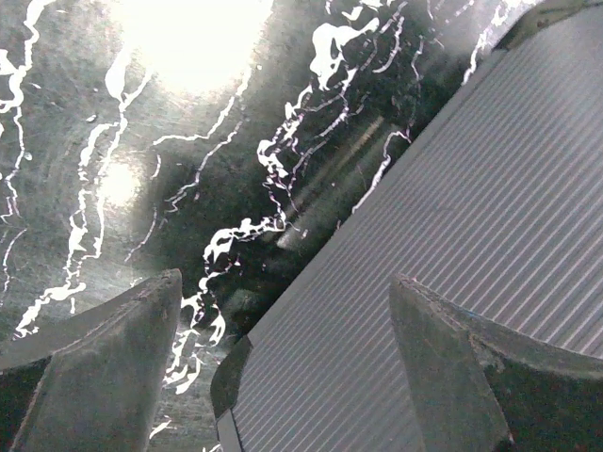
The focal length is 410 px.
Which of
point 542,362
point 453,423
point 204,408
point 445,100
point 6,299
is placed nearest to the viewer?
point 542,362

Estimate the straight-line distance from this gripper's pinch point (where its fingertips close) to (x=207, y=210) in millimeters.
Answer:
140

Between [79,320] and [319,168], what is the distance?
0.227 m

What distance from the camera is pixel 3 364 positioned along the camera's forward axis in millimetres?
61

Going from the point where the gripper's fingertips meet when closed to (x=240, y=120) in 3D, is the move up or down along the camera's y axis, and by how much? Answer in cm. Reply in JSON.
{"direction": "up", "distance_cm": 8.7}

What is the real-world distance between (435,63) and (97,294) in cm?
29.2

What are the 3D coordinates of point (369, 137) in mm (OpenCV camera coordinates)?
(51, -67, 308)

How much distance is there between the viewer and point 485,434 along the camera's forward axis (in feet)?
0.244

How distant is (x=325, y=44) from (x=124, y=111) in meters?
0.132

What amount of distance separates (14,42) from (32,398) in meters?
0.199

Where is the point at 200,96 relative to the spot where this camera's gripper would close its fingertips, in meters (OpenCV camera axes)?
(-0.054, -0.097, 0.093)

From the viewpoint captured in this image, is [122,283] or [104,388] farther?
[122,283]

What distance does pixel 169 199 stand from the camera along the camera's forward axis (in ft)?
0.849

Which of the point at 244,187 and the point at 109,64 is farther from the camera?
the point at 244,187

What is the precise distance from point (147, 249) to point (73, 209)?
0.169 feet

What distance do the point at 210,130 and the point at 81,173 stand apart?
7.9 cm

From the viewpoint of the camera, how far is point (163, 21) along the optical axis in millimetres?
217

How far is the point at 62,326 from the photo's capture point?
0.089m

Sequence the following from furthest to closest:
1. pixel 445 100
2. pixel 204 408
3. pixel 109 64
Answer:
1. pixel 204 408
2. pixel 445 100
3. pixel 109 64

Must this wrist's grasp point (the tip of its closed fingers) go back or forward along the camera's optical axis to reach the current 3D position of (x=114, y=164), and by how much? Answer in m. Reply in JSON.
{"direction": "forward", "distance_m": 0.087}

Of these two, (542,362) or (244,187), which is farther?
(244,187)

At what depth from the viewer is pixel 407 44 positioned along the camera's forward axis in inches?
11.44

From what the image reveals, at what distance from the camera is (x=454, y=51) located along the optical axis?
311mm

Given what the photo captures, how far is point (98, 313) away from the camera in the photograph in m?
0.098

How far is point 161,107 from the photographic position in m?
0.235

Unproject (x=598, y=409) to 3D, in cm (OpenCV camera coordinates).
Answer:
(3.6, 2.2, 5.0)

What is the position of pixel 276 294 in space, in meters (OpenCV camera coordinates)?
(-0.021, 0.056, 0.333)
